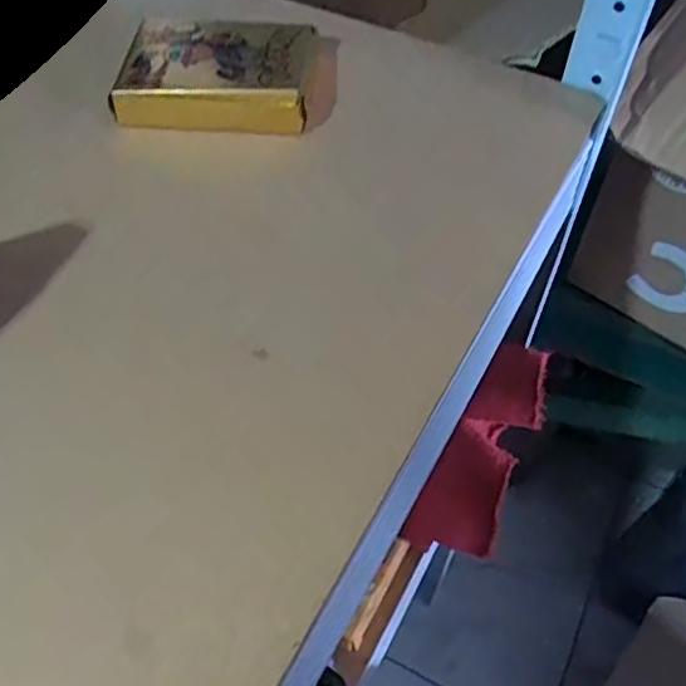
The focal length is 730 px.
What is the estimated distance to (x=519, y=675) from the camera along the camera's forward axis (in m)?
0.889

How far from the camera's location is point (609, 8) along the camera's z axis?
0.349 meters

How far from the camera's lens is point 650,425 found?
0.699 meters

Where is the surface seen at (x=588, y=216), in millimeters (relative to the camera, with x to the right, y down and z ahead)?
(181, -93, 543)

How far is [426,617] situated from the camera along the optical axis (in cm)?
91.7

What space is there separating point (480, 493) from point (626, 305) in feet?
0.725

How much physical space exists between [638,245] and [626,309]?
0.219 ft

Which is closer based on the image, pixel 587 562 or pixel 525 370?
pixel 525 370

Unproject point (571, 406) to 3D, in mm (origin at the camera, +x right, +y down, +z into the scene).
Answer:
(229, 64, 738)

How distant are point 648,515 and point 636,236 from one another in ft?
1.725

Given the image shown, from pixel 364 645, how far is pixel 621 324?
335mm

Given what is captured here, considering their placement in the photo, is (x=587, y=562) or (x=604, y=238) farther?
(x=587, y=562)

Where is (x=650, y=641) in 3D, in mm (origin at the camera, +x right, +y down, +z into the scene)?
(324, 315, 774)

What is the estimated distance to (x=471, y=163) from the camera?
0.388 metres

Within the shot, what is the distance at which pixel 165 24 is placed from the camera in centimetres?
38.1

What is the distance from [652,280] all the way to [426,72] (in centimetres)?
25.6

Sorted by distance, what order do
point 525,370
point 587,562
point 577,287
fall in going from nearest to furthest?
point 525,370 < point 577,287 < point 587,562

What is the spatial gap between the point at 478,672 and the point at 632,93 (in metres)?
0.737

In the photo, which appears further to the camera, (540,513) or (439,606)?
(540,513)

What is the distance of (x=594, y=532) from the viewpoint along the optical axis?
3.298ft

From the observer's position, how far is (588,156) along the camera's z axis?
0.371m

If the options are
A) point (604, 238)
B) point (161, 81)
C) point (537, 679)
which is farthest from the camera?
point (537, 679)

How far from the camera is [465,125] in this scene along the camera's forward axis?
390 millimetres
